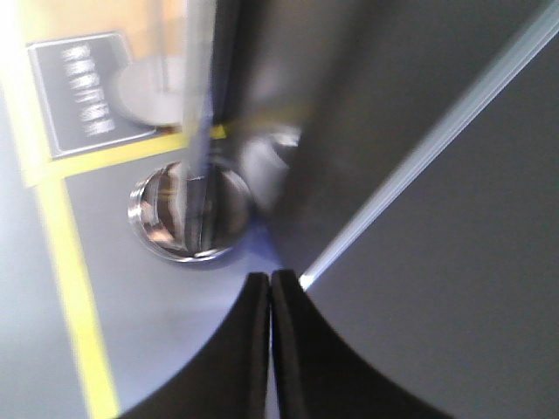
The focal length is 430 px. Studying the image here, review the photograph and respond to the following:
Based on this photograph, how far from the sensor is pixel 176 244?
1226 millimetres

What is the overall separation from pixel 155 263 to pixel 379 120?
705mm

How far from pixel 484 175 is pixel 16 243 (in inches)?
41.06

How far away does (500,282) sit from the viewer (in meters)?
0.43

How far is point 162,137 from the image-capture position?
60.01 inches

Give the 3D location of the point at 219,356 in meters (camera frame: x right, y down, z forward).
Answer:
(-0.009, 0.029, 0.076)

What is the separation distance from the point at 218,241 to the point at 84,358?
0.45 metres

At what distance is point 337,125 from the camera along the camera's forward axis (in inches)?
28.39

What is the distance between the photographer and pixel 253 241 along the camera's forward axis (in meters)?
1.32

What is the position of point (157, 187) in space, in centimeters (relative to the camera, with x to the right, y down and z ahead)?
(-35.7, -1.3, 137.6)

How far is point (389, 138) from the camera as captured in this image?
0.59 m

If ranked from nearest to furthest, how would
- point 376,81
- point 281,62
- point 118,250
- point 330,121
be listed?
point 376,81 < point 330,121 < point 281,62 < point 118,250

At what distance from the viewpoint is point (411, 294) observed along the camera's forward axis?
61.2 centimetres

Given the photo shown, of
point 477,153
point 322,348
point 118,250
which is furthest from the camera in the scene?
point 118,250

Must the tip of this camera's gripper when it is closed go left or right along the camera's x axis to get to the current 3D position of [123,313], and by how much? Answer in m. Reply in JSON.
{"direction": "left", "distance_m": 0.334}

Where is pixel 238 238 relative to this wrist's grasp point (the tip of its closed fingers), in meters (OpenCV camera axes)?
(-0.090, 0.109, 1.136)

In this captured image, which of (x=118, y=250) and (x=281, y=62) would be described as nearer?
(x=281, y=62)

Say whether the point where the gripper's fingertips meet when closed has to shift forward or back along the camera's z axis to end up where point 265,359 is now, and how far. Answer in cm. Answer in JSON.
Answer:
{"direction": "back", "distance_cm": 4.0}

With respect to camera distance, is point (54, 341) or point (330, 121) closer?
point (330, 121)

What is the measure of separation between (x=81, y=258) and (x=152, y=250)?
0.567 feet

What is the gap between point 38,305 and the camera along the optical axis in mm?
989

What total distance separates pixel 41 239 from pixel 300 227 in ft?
2.06

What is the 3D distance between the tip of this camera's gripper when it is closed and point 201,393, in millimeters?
57

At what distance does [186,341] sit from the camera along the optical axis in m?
1.01

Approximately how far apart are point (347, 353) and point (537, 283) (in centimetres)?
44.0

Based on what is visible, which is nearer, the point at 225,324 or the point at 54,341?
the point at 225,324

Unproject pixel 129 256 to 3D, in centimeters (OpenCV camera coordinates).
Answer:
(-33.9, 15.7, 105.0)
